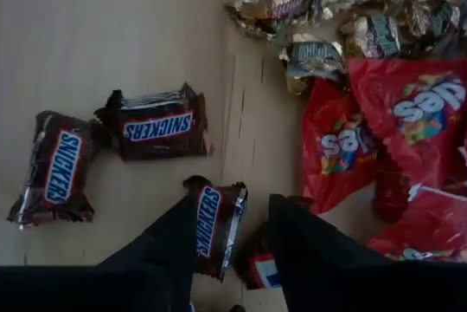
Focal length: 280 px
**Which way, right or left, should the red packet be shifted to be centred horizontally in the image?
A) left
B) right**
A) left

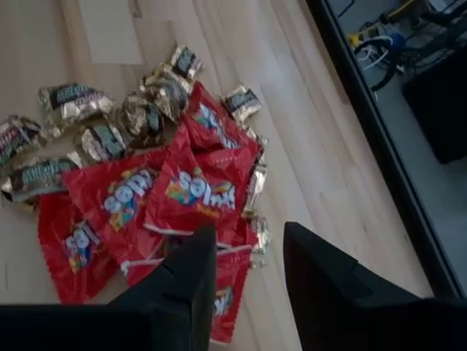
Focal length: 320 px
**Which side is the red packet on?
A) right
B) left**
B) left

